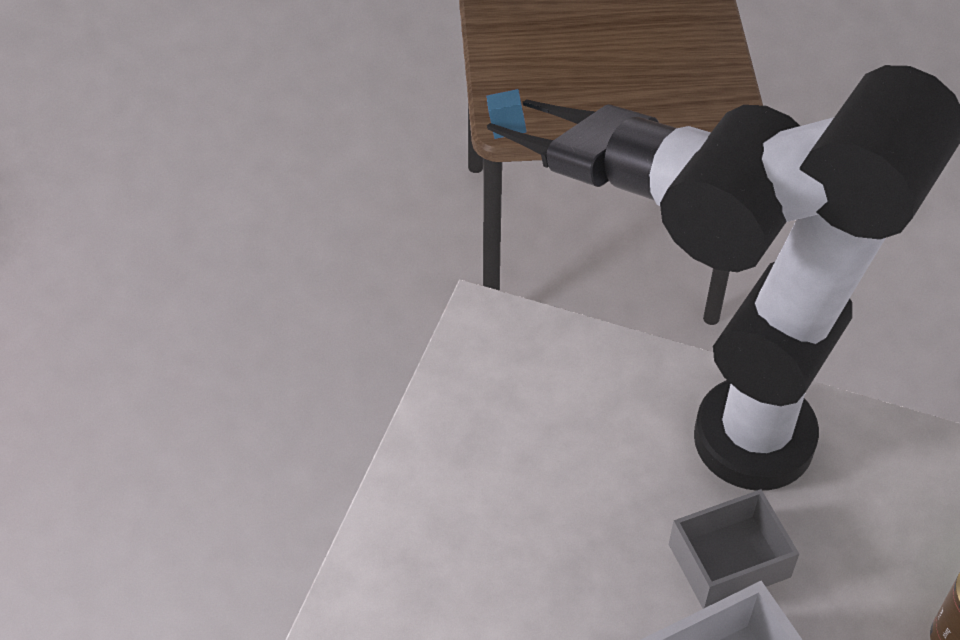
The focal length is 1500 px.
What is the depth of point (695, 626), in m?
1.41
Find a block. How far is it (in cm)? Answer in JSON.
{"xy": [506, 111], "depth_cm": 145.5}
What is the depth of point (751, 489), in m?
1.58
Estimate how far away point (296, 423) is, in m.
2.44
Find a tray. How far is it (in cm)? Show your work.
Pixel: (732, 547)
Edge pixels: (681, 567), (785, 530)
Apparent size = √((785 - 681)² + (567 - 530)²) = 110 px
Real size ≈ 11.0 cm
Depth = focal length × real size / apparent size = 1500 × 11.0 / 110 = 150.0 cm
